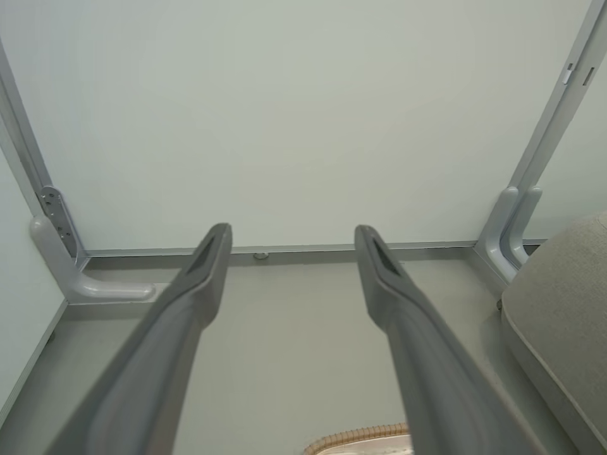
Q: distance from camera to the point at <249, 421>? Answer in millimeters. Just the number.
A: 498
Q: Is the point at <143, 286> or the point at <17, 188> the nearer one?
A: point at <17, 188>
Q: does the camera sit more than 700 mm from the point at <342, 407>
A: No
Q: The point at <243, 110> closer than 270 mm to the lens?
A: No
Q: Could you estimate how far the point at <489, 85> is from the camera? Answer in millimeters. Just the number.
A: 603
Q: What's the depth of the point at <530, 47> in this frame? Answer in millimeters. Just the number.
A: 573
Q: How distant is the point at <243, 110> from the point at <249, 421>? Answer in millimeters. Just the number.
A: 548
